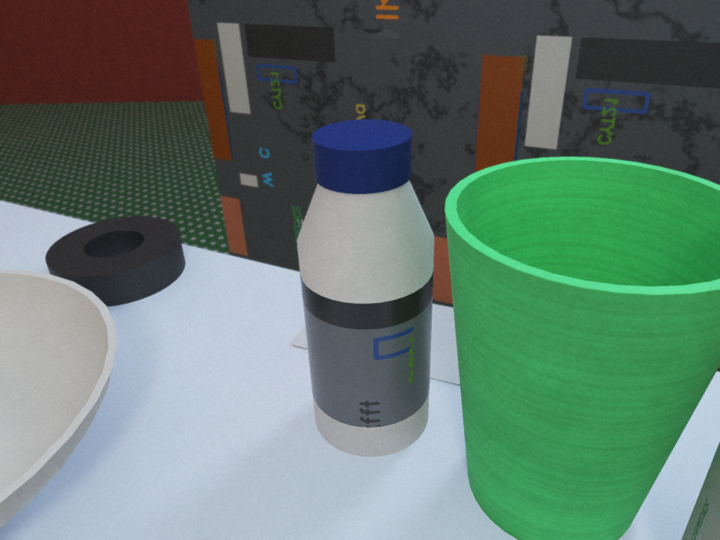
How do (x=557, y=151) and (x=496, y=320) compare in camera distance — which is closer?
(x=496, y=320)

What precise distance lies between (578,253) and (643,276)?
21 mm

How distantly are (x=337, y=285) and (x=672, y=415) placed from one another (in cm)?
9.5

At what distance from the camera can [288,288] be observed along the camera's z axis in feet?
1.03

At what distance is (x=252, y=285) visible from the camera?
319 millimetres

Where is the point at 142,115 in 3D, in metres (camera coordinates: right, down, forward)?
(-1.223, -0.867, 3.285)

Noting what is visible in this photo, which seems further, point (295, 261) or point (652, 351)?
point (295, 261)

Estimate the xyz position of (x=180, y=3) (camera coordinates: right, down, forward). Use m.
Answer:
(-0.997, -1.477, 3.245)

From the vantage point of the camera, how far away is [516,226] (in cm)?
18.8

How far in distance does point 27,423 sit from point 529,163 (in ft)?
0.69

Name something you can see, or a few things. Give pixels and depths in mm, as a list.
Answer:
- bottle (367, 289): 177 mm

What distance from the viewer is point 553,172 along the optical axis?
0.601 ft

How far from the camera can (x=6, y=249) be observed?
367 mm

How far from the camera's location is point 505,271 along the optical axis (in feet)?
0.42

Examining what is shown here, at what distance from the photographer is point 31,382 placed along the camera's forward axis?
0.24 metres

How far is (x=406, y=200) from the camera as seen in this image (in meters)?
0.18

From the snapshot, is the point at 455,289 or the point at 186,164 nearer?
the point at 455,289

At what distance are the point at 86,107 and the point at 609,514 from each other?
387.5cm
